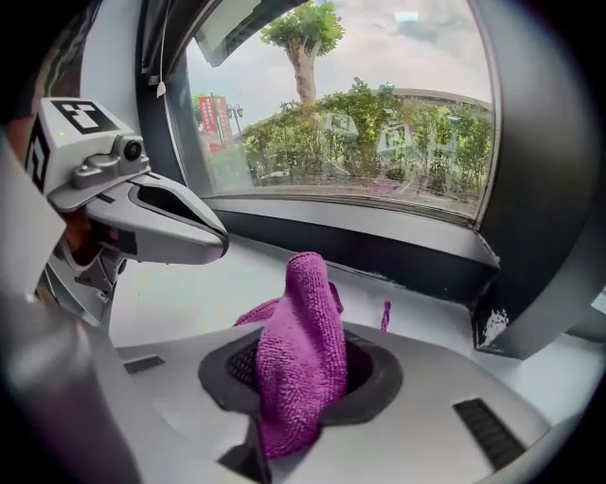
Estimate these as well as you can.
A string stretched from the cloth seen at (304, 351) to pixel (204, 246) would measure 8.8cm.
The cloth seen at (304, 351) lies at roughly 5.8cm from the camera.
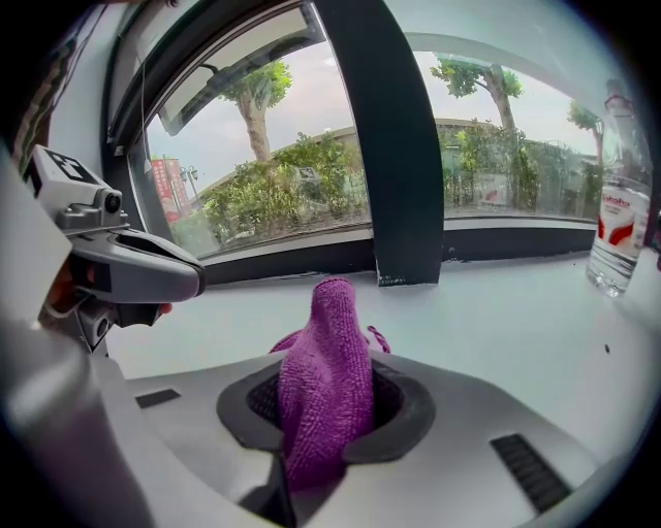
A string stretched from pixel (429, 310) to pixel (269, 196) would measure 34.6cm.
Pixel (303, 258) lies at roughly 24.4cm from the camera.
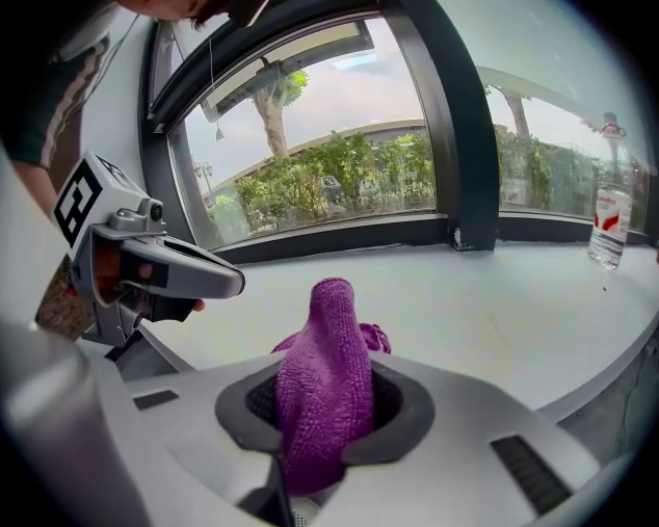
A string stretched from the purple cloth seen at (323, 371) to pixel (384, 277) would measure 17.9cm.
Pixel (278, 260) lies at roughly 37.7cm from the camera.
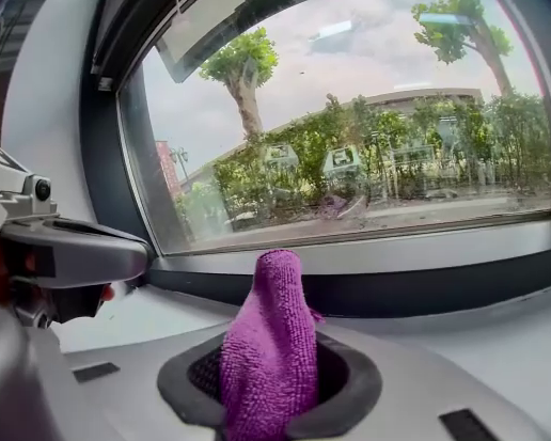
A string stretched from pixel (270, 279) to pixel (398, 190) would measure 18.1cm.
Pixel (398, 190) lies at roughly 16.4cm from the camera.
